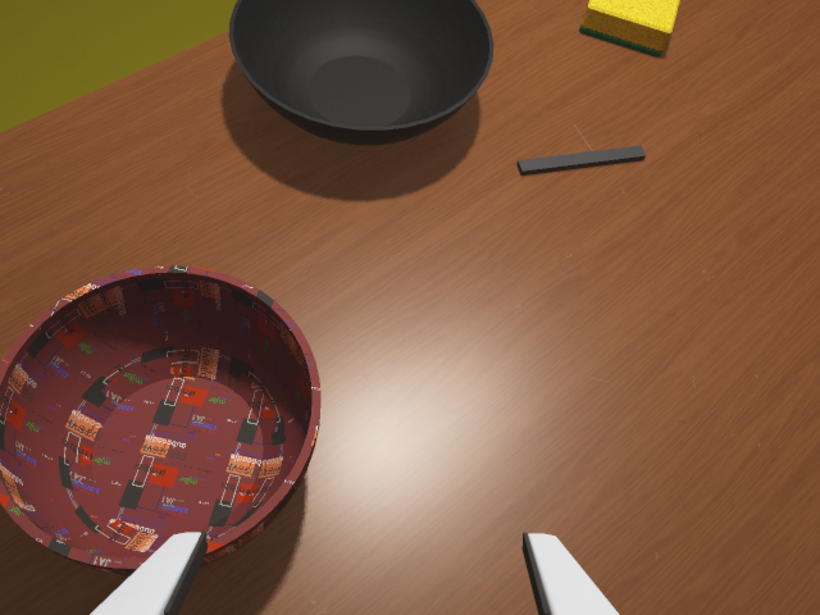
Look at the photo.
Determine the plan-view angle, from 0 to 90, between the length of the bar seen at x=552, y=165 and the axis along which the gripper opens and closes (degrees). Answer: 14°.
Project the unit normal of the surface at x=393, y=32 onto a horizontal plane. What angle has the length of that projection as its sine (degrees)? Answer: 42°.
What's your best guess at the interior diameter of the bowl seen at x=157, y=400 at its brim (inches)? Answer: 6.0 inches.
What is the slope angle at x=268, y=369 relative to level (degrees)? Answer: 60°.
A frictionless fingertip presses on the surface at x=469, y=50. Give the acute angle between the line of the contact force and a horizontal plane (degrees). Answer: 30°.
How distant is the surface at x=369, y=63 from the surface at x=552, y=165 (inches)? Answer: 6.7 inches.
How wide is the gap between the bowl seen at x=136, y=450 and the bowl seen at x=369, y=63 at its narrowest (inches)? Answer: 5.5 inches.
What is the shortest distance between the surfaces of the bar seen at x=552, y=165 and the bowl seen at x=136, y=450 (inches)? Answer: 9.5 inches.
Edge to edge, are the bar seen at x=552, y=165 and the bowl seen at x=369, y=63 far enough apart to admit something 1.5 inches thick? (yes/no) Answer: Yes.
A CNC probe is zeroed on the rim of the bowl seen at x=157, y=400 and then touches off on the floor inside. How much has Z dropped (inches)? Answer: 2.8 inches.
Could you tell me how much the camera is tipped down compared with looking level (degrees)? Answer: 59°.
